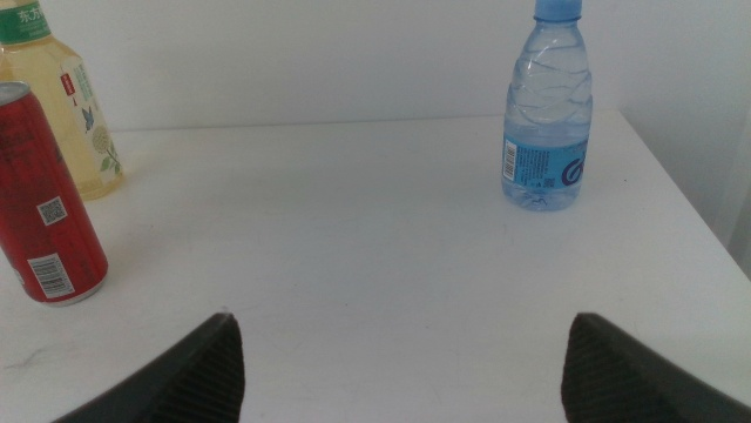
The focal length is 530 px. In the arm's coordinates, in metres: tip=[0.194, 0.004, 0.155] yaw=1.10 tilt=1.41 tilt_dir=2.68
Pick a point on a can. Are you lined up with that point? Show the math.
Can: pixel (47, 200)
Spot straight below the gripper: below the image
Error right in the image ~ -0.226 m
Error up in the image ~ 0.216 m
Image right, in the arm's axes = (cos(yaw), sin(yaw)) = (cos(1.10), sin(1.10)) = (0.454, 0.891)
Image up, in the arm's axes = (-sin(yaw), cos(yaw)) = (-0.891, 0.454)
Move = error right * image right + error up * image up = -0.226 * (0.454, 0.891) + 0.216 * (-0.891, 0.454) = (-0.295, -0.103) m
Target = tip + move = (0.194, 0.004) + (-0.295, -0.103) = (-0.101, -0.099) m
Distance to move = sqrt((-0.295)**2 + (-0.103)**2) = 0.312 m
Lined up (within 0.02 m)? 0.312 >= 0.02, so no
